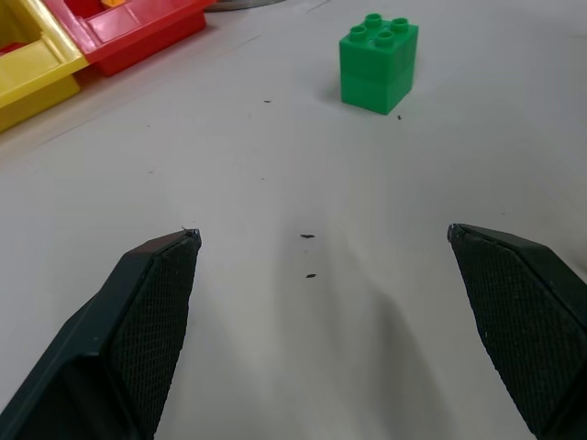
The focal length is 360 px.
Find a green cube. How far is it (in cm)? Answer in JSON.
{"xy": [378, 50], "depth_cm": 18.1}
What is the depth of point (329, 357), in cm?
12.5
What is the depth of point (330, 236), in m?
0.156
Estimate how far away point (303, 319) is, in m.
0.135
